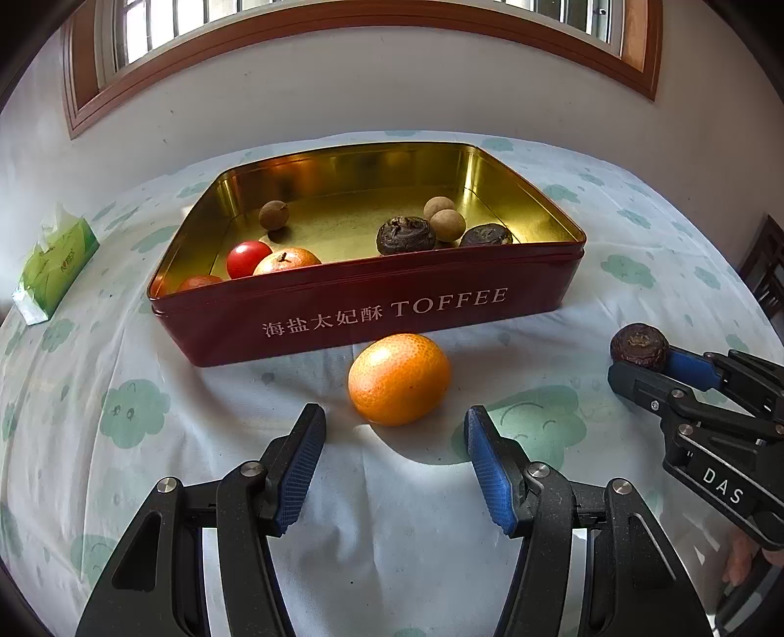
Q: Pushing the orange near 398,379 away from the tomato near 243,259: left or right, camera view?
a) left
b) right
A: b
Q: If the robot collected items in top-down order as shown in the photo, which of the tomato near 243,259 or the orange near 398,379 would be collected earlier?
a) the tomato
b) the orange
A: a
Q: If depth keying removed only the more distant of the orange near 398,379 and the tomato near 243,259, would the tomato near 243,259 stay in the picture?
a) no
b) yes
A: a
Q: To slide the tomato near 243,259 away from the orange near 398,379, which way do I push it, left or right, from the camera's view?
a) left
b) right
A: a
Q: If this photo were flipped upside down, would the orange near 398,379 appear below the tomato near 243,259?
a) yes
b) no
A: b
